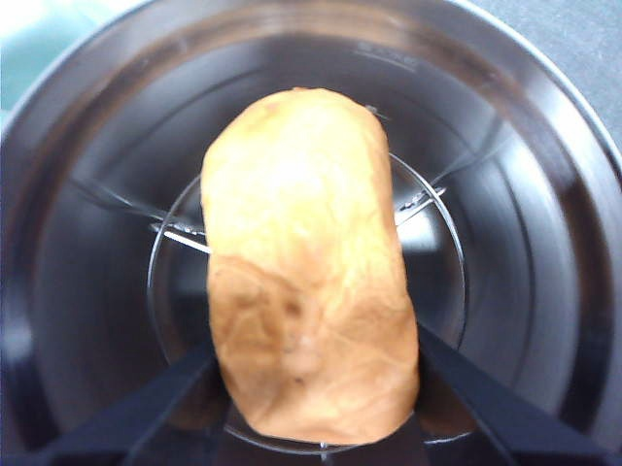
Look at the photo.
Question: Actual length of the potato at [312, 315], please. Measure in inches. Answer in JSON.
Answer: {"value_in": 3.4}

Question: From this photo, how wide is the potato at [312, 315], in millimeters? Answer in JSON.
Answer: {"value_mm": 47}

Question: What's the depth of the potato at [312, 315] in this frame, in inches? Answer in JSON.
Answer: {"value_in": 3.8}

